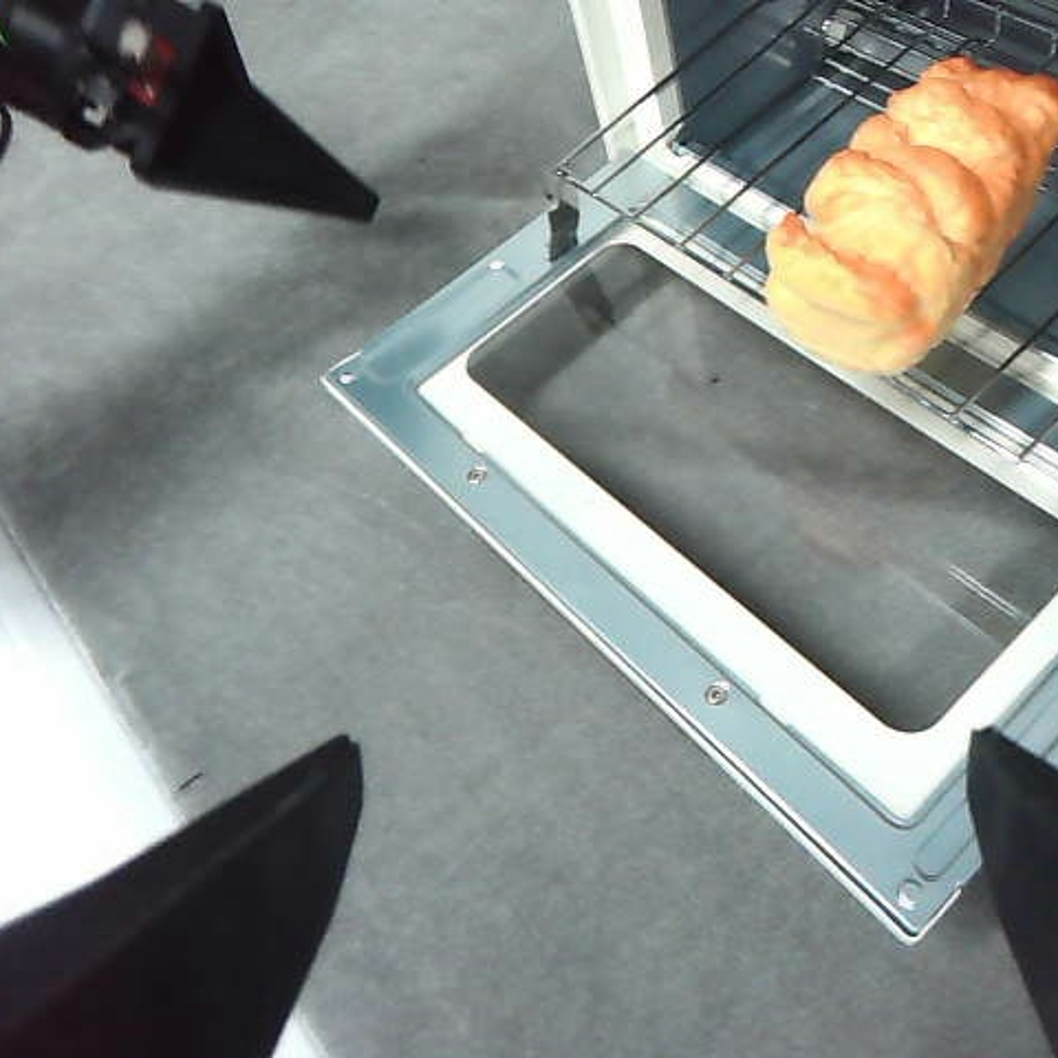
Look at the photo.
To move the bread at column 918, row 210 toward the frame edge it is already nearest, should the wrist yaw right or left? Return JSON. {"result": "left"}
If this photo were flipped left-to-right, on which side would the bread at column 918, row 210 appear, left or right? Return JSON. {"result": "left"}
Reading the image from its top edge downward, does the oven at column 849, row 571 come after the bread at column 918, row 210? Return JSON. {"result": "yes"}
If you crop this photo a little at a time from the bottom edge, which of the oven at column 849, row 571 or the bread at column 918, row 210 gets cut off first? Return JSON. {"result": "the oven"}
